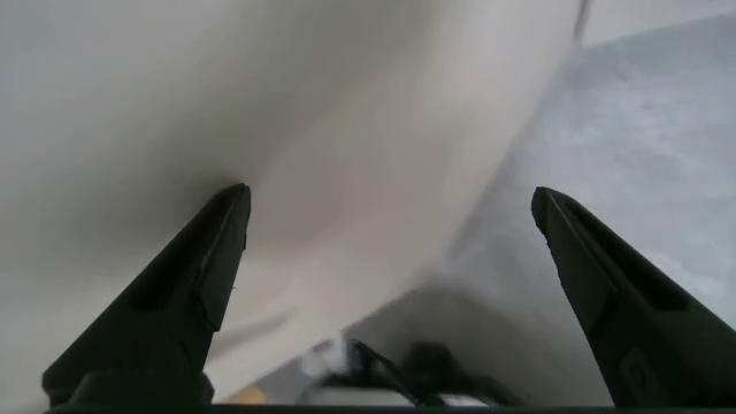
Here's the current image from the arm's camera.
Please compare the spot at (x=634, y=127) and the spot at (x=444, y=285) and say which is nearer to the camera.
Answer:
The spot at (x=634, y=127).
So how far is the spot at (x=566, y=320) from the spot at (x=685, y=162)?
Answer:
Approximately 293 mm.
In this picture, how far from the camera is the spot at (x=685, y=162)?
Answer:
Approximately 541 mm.
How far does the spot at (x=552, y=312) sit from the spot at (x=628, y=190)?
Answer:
Approximately 223 mm.
